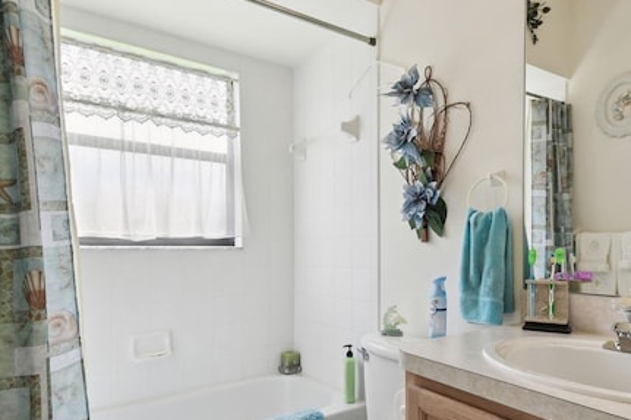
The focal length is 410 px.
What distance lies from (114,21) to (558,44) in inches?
80.9

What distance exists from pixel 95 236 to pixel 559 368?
6.79 ft

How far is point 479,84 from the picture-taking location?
4.76 feet

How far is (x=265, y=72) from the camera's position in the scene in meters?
2.65

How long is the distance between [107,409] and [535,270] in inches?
80.7

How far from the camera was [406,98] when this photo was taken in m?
1.66

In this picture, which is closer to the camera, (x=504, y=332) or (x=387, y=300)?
(x=504, y=332)

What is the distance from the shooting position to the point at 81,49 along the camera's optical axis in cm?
219

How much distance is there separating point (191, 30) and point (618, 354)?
92.9 inches

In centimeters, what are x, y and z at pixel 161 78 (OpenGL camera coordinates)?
(-78, 67, -236)

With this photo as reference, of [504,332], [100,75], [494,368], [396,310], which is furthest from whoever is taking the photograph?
[100,75]

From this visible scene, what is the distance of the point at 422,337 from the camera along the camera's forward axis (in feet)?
5.29

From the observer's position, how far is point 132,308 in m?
2.18

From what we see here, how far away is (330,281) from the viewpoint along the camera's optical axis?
90.5 inches

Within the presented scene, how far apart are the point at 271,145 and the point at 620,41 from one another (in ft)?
6.24

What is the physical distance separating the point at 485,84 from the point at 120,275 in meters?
1.89

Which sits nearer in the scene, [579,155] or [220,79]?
[579,155]

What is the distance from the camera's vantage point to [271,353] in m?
2.51

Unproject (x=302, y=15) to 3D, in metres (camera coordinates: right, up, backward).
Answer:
(-0.04, 0.85, -1.95)

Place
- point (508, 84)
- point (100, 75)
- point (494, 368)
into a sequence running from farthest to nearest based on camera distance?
point (100, 75) → point (508, 84) → point (494, 368)

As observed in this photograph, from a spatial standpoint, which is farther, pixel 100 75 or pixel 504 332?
pixel 100 75

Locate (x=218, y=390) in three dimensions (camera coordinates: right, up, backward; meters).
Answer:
(-0.52, -1.00, -2.28)

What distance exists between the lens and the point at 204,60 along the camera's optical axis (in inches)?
97.6
